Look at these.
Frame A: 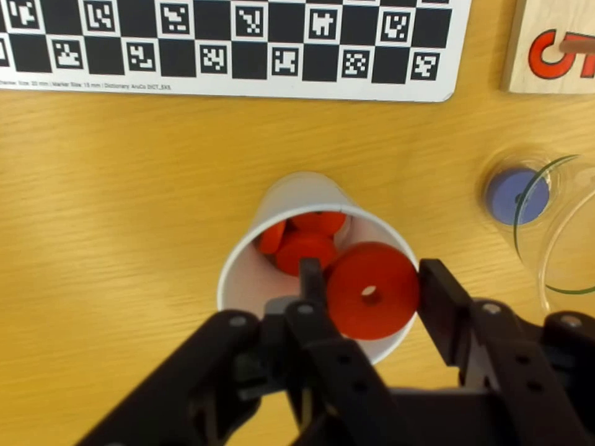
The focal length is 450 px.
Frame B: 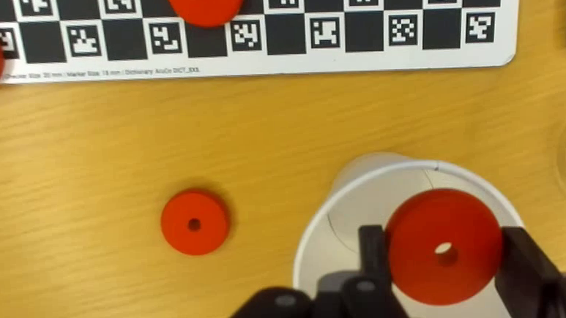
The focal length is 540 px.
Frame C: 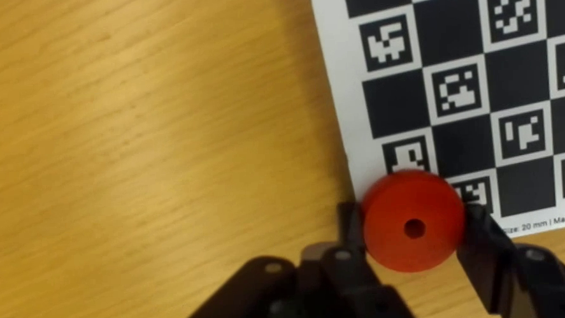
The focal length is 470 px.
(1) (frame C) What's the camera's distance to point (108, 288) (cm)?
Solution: Maybe 19.1 cm.
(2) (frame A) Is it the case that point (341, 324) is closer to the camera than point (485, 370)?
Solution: no
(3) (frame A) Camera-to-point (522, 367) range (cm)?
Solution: Close to 9.5 cm.
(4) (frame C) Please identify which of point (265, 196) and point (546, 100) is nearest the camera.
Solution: point (546, 100)
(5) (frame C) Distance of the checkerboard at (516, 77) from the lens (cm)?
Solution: Approximately 14.5 cm.
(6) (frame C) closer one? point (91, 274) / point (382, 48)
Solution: I'd say point (382, 48).
